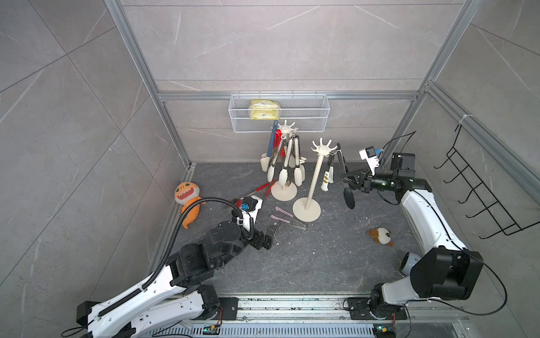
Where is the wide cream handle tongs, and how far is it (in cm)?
(297, 171), 87.6 cm
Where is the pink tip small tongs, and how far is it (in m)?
(297, 223), 0.981 m
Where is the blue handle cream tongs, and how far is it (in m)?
(265, 160), 0.914 m
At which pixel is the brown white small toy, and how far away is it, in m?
(382, 236), 0.903 m
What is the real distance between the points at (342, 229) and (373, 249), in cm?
15.0
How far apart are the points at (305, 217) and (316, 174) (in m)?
0.282
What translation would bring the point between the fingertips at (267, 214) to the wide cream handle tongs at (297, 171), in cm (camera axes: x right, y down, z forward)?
12.2, -14.6, 23.8
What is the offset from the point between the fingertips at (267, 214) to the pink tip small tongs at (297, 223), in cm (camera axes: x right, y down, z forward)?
13.1, 10.0, 34.4
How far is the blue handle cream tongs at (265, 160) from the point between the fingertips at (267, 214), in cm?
34.0
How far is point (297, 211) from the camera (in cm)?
101.8
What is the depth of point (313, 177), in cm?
82.7
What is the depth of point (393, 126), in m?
1.084
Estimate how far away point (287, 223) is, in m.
0.975
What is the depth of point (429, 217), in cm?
48.9
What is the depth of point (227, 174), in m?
1.182
